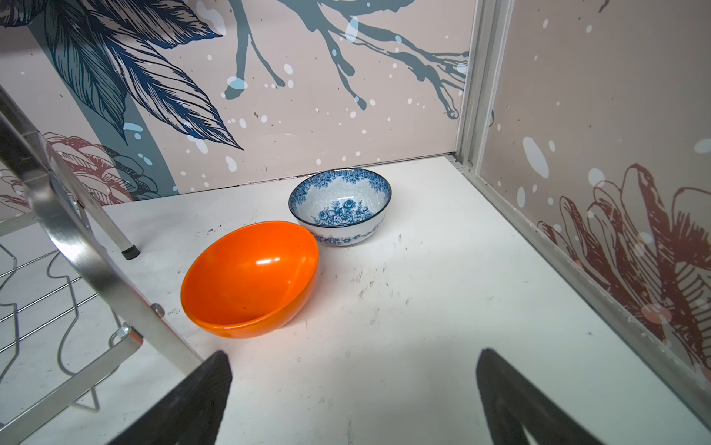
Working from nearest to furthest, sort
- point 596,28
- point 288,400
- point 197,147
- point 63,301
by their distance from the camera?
point 288,400 → point 596,28 → point 63,301 → point 197,147

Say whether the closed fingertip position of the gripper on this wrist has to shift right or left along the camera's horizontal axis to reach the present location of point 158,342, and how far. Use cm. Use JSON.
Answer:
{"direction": "left", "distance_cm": 12.1}

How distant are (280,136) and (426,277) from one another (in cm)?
35.4

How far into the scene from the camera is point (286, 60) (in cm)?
40.1

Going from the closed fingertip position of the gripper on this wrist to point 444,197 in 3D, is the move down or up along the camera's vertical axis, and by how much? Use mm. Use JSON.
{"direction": "up", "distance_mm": 80}

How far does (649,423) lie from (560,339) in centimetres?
5.7

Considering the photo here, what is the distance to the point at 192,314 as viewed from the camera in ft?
0.60

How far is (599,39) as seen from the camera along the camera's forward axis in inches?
9.73

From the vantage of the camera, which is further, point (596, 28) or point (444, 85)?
point (444, 85)

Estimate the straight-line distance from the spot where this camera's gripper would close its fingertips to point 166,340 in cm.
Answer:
13.7

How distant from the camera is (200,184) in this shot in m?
0.48

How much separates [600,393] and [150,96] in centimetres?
63.0

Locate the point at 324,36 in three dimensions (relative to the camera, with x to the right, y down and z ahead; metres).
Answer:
(-0.046, -0.266, 0.389)

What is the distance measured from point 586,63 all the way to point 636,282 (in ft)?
0.71

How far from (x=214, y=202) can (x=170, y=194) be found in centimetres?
14.9

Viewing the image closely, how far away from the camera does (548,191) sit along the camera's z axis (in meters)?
0.34

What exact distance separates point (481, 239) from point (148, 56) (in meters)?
0.54

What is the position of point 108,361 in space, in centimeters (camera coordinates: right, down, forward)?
(-13.3, 7.2, 13.4)

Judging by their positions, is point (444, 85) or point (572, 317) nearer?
point (572, 317)

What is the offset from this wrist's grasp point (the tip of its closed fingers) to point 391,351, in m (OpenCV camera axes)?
(0.031, 0.052, 0.111)

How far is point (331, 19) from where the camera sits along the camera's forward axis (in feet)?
1.24

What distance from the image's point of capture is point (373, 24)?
38.7cm

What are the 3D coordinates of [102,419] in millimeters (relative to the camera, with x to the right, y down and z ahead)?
(-188, 140, 185)

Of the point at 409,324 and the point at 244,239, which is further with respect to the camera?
the point at 244,239

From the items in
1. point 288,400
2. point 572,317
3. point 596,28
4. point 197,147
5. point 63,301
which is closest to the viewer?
point 288,400

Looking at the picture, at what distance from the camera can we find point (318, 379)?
19.4 centimetres

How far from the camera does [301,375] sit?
197 millimetres
